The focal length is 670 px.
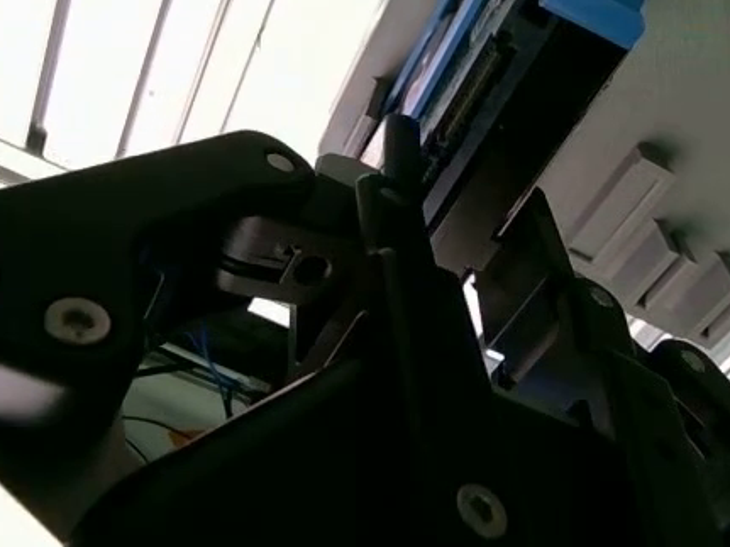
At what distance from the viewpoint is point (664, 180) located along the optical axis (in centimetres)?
26.7

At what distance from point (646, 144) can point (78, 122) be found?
25.0 centimetres

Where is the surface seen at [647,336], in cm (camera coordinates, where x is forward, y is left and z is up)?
(33.4, -14.4, -3.2)

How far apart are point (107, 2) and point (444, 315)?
247mm

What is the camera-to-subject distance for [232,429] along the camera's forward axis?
7.3 cm

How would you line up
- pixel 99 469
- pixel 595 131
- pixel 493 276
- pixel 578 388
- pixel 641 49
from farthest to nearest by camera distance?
pixel 595 131, pixel 641 49, pixel 493 276, pixel 578 388, pixel 99 469

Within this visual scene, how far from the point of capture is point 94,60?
289mm

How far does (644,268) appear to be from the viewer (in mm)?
285

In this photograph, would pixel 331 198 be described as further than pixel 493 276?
No

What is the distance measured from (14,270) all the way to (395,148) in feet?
0.251

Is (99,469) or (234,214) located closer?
(99,469)

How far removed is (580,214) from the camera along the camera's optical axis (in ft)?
0.955

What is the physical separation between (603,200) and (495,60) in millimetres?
183

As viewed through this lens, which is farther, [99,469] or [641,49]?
[641,49]

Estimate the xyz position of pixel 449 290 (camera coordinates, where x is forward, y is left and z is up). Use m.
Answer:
(0.095, -0.012, -0.002)

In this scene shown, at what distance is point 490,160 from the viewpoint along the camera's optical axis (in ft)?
0.412

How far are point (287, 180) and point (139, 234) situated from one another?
28 millimetres

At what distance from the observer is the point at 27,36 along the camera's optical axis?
0.287 m

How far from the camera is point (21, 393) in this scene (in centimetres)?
6.7

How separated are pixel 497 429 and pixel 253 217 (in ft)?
0.163

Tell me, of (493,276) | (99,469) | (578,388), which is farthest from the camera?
(493,276)

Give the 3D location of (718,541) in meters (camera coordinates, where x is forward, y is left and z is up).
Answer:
(0.073, -0.039, -0.030)

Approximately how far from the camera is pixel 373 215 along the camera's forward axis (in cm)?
10.6
